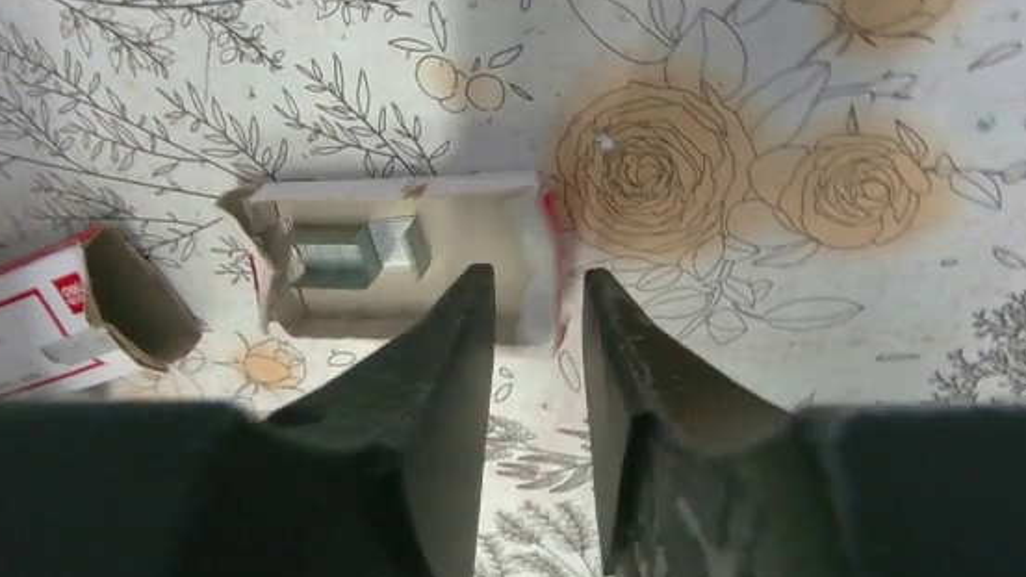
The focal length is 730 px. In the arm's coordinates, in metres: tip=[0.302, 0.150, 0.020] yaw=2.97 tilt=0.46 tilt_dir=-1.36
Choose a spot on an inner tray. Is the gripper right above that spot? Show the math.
Inner tray: pixel (427, 264)
Spot straight below the gripper: (545, 260)
Offset right in the image ≈ -0.028 m
Offset up in the image ≈ -0.007 m
Image right, in the arm's axes = (cos(yaw), sin(yaw)) = (cos(2.97), sin(2.97)) = (-0.985, 0.171)
Image up, in the arm's axes = (-sin(yaw), cos(yaw)) = (-0.171, -0.985)
Move = offset right * image right + offset up * image up = -0.028 * (-0.985, 0.171) + (-0.007) * (-0.171, -0.985) = (0.029, 0.002) m
Target = tip + move = (0.302, 0.150) + (0.029, 0.002) = (0.331, 0.152) m
Distance to move = sqrt(0.029^2 + 0.002^2) = 0.029 m
Lined up (within 0.02 m)? 0.029 >= 0.02, so no
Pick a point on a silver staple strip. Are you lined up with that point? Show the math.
Silver staple strip: pixel (355, 251)
Spot straight below the gripper: (545, 260)
Offset right in the image ≈ -0.044 m
Offset up in the image ≈ -0.003 m
Image right, in the arm's axes = (cos(yaw), sin(yaw)) = (cos(2.97), sin(2.97)) = (-0.985, 0.171)
Image up, in the arm's axes = (-sin(yaw), cos(yaw)) = (-0.171, -0.985)
Move = offset right * image right + offset up * image up = -0.044 * (-0.985, 0.171) + (-0.003) * (-0.171, -0.985) = (0.044, -0.005) m
Target = tip + move = (0.302, 0.150) + (0.044, -0.005) = (0.346, 0.145) m
Distance to move = sqrt(0.044^2 + (-0.005)^2) = 0.044 m
Lined up (within 0.02 m)? 0.044 >= 0.02, so no
